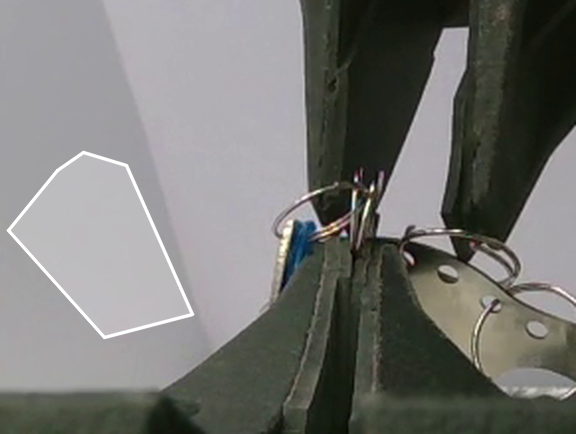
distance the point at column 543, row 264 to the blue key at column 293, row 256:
65.7 cm
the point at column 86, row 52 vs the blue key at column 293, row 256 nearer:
the blue key at column 293, row 256
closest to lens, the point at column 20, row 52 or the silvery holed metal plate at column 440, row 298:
the silvery holed metal plate at column 440, row 298
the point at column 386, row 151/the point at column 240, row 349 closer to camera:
the point at column 240, row 349
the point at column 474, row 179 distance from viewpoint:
13.1 cm
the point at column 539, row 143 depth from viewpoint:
14.5 cm
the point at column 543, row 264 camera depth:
74.9 cm
